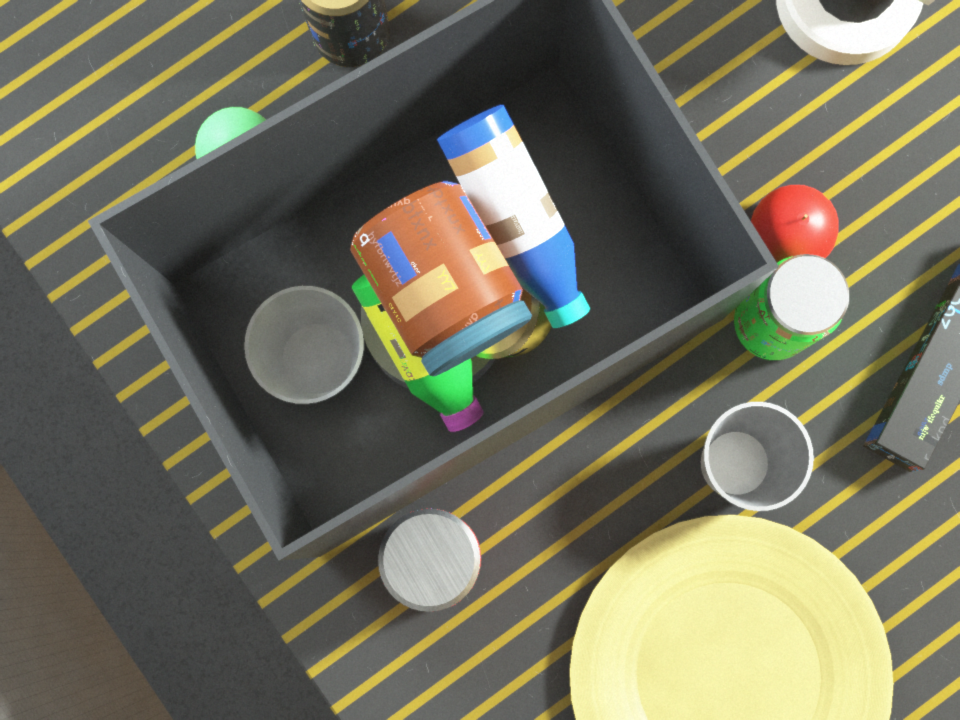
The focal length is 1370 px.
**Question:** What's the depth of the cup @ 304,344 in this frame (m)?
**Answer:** 1.119 meters.

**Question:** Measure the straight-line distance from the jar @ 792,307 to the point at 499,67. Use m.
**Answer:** Just about 0.295 meters.

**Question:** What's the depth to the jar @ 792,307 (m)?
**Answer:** Roughly 0.997 meters from the viewpoint.

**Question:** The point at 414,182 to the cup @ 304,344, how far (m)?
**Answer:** Straight line: 0.163 meters.

